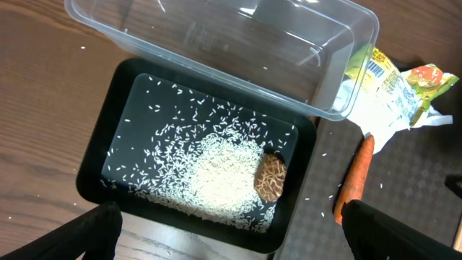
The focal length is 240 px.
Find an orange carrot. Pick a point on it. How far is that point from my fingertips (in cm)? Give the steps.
Where the fingertips would meet: at (230, 213), depth ~ 9.5 cm
Orange carrot: at (354, 185), depth ~ 33.1 cm
Forward = object depth - fingertip depth = 33.1 - 9.5 = 23.6 cm
Right of the fingertips ~ 17.3 cm
Down from the fingertips ~ 4.4 cm
Total distance = sqrt(forward**2 + right**2 + down**2) = sqrt(23.6**2 + 17.3**2 + 4.4**2) = 29.6 cm
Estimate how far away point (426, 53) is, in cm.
37.1
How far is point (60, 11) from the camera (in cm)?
32.2
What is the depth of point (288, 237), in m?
0.340
